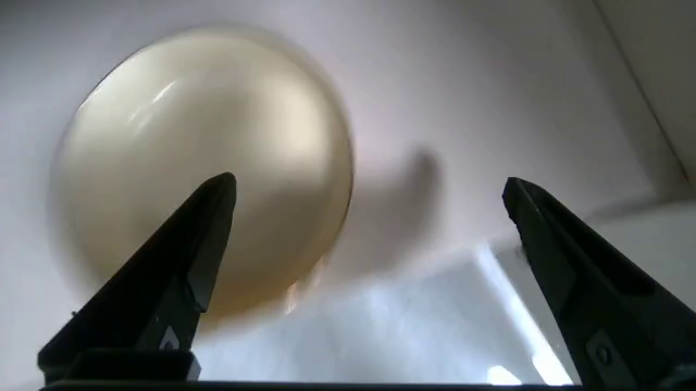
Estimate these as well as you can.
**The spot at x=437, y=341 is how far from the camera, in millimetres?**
505 millimetres from the camera.

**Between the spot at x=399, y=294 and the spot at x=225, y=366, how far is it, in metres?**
Roughly 0.29 metres in a straight line.

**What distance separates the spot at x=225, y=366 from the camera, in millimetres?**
Its depth is about 543 millimetres.

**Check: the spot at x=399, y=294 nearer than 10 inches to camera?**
Nope

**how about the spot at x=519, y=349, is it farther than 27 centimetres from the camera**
Yep

